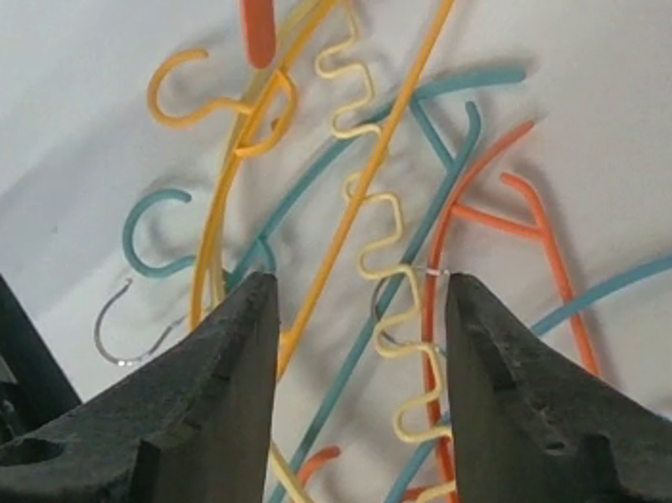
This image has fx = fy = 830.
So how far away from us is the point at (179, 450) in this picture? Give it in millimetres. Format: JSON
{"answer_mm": 77}
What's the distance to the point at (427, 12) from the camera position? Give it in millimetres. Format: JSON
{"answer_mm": 537}
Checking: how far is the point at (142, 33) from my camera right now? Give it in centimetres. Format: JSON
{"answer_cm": 59.9}
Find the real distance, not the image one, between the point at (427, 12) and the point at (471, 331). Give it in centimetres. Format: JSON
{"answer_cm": 45.8}
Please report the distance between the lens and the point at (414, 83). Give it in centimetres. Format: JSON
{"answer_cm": 50.7}
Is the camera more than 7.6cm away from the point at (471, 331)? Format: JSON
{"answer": true}
